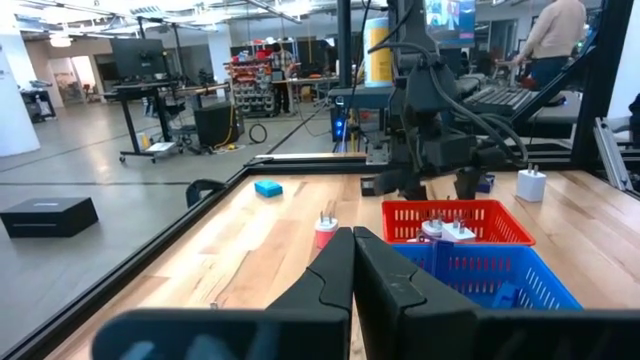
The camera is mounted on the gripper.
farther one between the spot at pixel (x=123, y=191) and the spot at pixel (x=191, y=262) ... The spot at pixel (x=123, y=191)
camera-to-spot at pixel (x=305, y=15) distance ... 4633mm
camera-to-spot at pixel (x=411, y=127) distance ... 470mm
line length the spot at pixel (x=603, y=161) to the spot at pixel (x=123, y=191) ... 3462mm
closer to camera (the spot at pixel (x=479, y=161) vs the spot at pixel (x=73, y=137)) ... The spot at pixel (x=479, y=161)
